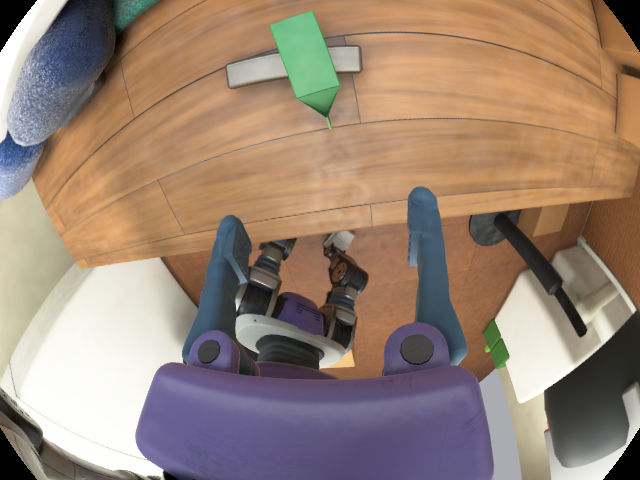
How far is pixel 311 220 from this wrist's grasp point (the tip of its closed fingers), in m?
0.241

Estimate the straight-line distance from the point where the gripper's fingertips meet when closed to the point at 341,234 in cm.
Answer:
104.1

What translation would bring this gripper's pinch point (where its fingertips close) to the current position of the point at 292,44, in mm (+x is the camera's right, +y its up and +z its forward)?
(-30, 188, 32)

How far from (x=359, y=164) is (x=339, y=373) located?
2.842 m

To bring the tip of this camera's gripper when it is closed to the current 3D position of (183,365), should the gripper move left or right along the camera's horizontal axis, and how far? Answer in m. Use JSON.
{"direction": "left", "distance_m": 0.041}

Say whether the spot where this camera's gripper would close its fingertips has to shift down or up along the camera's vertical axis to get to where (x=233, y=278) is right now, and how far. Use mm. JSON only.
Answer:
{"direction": "down", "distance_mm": 33}

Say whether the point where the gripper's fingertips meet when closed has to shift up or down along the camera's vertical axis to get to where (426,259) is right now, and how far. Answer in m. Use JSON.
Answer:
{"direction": "down", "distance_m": 0.021}

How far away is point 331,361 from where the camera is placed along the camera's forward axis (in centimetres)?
69.8

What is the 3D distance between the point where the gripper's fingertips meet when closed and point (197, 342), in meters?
0.097

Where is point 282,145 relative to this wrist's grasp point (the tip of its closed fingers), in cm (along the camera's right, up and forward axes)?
(-5.6, 12.4, 16.6)

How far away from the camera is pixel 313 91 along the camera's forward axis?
19.9 cm

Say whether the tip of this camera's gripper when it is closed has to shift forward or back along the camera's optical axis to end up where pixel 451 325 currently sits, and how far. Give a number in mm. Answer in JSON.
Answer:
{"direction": "back", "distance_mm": 80}

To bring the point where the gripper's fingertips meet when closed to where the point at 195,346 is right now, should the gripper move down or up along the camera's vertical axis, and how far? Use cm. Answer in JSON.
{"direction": "down", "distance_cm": 5.0}

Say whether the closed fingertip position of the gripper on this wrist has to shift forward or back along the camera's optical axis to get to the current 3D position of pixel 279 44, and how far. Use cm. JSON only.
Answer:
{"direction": "forward", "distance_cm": 3.2}

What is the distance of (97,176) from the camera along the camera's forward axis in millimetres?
322

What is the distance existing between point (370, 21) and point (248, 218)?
1.203 feet

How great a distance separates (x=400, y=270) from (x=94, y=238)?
1.552 metres

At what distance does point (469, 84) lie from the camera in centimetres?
21.9

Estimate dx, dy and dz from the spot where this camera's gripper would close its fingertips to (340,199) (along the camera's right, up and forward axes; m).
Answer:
(0.030, 0.051, 0.214)

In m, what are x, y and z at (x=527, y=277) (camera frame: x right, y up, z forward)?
(1.708, -0.309, 1.259)
